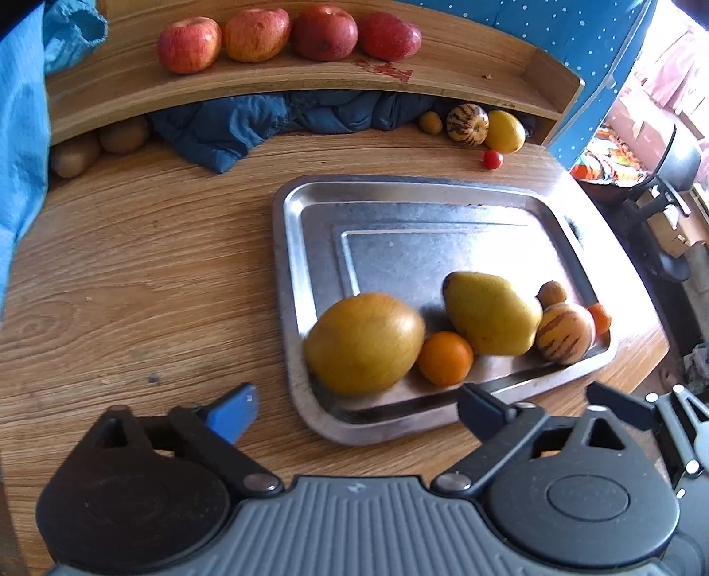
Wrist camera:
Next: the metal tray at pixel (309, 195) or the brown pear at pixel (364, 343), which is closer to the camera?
brown pear
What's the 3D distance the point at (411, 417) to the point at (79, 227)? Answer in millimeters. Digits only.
312
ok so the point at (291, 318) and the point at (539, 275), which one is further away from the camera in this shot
point at (539, 275)
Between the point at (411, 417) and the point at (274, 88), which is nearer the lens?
point at (411, 417)
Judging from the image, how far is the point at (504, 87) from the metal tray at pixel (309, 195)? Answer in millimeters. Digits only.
334
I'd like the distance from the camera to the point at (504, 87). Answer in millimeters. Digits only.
346
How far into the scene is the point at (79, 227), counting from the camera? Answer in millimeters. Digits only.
208
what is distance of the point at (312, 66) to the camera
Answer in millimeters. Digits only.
260
